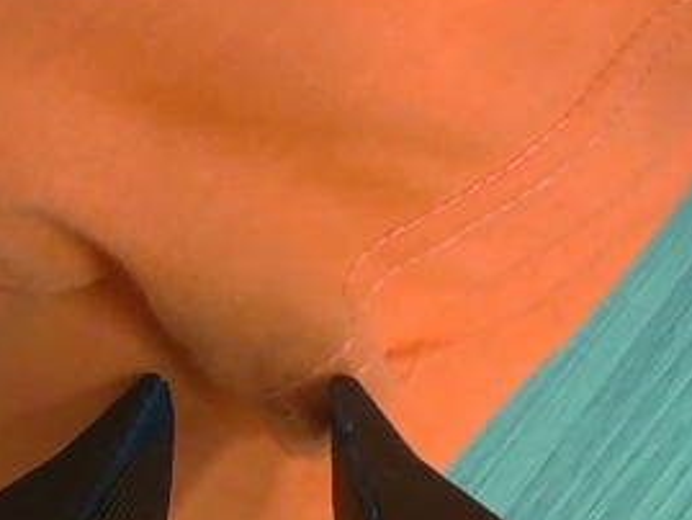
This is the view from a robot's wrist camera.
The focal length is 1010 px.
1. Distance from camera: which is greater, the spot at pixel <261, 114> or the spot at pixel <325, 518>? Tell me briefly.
The spot at pixel <325, 518> is deeper.
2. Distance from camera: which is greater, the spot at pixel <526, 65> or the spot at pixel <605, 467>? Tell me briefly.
The spot at pixel <605, 467> is deeper.
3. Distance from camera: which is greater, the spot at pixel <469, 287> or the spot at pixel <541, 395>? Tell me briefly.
The spot at pixel <541, 395> is deeper.
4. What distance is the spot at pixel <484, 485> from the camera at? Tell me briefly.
Close to 19.8 centimetres.
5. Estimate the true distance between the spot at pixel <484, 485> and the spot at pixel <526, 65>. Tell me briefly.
About 8.8 centimetres apart.
